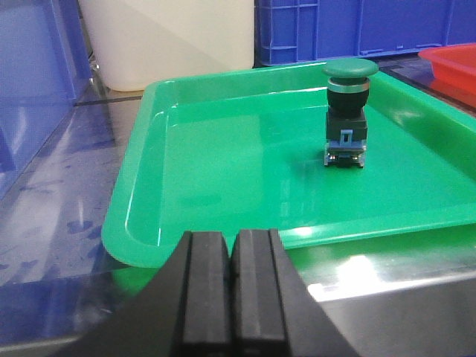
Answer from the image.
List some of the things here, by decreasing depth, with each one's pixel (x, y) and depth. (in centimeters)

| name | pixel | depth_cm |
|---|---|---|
| blue plastic bin | [288, 31] | 53.2 |
| white plastic container | [136, 44] | 48.4 |
| red plastic tray | [455, 65] | 40.3 |
| blue plastic bin | [44, 61] | 39.8 |
| green plastic tray | [227, 153] | 32.7 |
| black bottle with green cap | [348, 82] | 25.5 |

